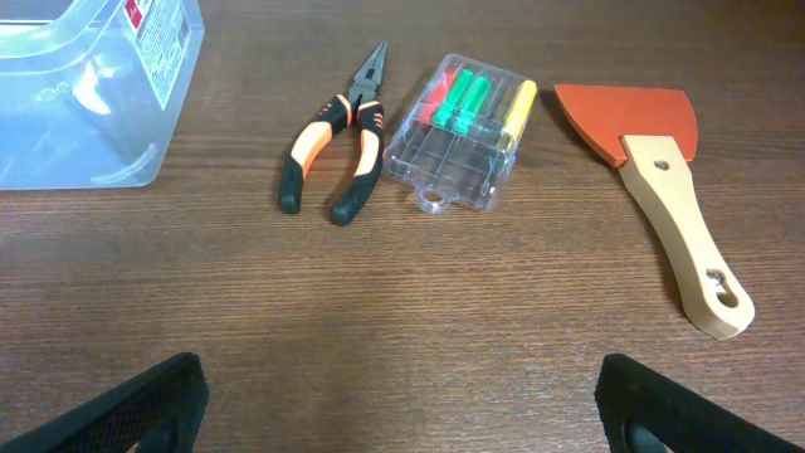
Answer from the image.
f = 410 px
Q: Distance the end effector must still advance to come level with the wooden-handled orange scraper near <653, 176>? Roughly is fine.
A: 16 cm or so.
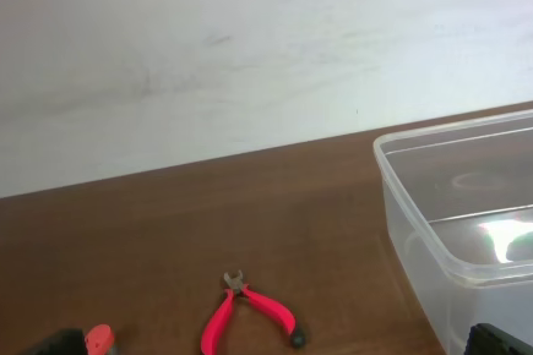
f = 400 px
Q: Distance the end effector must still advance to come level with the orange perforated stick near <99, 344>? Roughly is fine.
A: 16 cm or so.
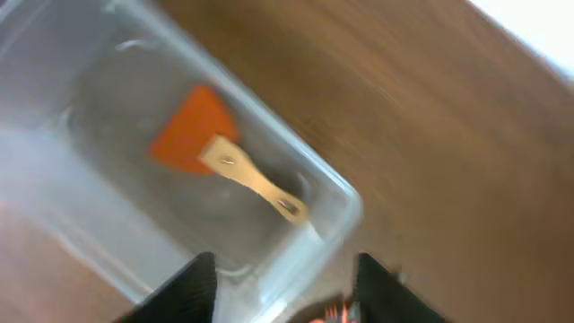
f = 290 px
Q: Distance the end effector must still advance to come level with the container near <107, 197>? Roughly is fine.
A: 21 cm or so.
